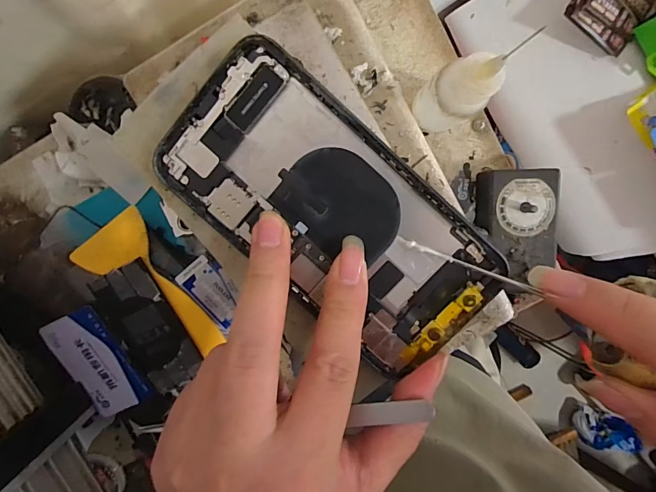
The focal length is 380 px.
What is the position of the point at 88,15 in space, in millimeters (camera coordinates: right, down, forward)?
(-178, -171, 278)

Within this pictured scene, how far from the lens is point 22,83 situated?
313mm

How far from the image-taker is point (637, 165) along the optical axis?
70.6 centimetres

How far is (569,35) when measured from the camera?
26.46 inches

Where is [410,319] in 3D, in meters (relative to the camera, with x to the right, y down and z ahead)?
(0.037, 0.033, 0.171)

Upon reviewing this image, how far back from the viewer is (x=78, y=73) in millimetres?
336

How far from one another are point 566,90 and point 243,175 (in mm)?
754

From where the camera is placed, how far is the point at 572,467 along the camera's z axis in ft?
0.937

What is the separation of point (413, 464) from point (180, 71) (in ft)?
0.983

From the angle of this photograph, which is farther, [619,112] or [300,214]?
[619,112]

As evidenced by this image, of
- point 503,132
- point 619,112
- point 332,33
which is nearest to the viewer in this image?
point 332,33

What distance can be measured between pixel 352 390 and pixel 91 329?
0.216 m

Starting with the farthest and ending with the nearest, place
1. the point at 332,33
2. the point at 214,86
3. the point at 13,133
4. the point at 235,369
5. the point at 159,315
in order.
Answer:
the point at 13,133 → the point at 159,315 → the point at 332,33 → the point at 214,86 → the point at 235,369

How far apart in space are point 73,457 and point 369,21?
372 mm

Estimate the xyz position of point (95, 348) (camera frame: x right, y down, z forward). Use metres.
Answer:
(-0.173, 0.076, 0.280)

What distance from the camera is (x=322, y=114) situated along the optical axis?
0.524 ft

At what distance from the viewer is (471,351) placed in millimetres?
497

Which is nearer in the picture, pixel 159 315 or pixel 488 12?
pixel 159 315

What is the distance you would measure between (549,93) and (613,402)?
28.59 inches

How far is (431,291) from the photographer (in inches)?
6.76

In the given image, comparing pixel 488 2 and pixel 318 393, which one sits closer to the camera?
pixel 318 393

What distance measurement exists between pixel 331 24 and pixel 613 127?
71.9 cm

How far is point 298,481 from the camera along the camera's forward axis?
0.131 m
